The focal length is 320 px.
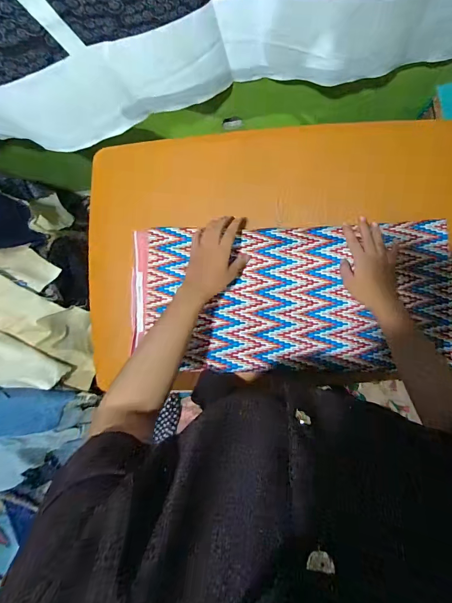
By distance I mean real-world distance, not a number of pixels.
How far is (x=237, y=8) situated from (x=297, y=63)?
0.175m

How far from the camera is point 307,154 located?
1.982ft

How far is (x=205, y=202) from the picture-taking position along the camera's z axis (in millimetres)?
649

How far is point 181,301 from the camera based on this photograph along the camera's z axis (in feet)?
1.658

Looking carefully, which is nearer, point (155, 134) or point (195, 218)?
point (195, 218)

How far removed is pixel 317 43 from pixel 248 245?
0.414 metres

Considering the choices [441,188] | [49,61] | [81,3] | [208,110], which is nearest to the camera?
[81,3]

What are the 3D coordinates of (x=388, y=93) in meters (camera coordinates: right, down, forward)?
(0.449, -0.575, 0.742)

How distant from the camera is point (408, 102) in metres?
0.744

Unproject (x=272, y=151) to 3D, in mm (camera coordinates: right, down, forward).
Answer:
(98, -320, 618)

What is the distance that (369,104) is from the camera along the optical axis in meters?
0.788

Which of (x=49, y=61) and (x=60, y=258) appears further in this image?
(x=60, y=258)

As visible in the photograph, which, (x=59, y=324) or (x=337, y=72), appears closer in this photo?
(x=337, y=72)

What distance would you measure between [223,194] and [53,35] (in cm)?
36.6

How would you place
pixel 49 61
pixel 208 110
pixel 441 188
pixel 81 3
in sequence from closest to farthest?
pixel 81 3 < pixel 49 61 < pixel 441 188 < pixel 208 110

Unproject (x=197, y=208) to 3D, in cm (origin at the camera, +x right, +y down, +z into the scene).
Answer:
(-5.3, -19.9, 64.7)

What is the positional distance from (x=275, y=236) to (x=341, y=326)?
20.3cm

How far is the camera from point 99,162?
606 millimetres

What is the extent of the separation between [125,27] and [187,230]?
33.6 centimetres

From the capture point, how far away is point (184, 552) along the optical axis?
450mm

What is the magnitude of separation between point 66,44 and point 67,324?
1.931 ft

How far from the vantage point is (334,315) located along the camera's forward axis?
584mm

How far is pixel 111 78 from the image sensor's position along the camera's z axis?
0.561 meters
